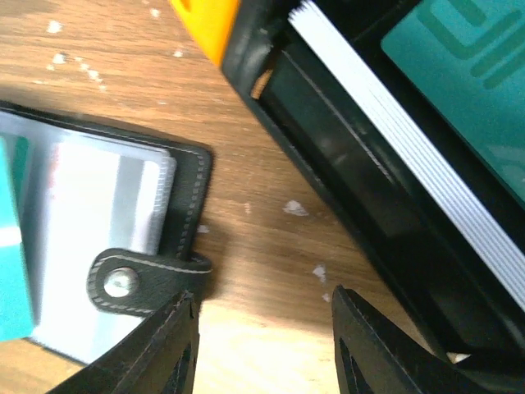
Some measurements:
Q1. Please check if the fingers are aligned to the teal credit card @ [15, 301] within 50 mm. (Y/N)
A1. N.

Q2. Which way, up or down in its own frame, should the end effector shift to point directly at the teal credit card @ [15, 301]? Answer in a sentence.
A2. You'd move down.

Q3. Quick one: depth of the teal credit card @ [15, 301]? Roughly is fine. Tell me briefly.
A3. Depth: 134 mm.

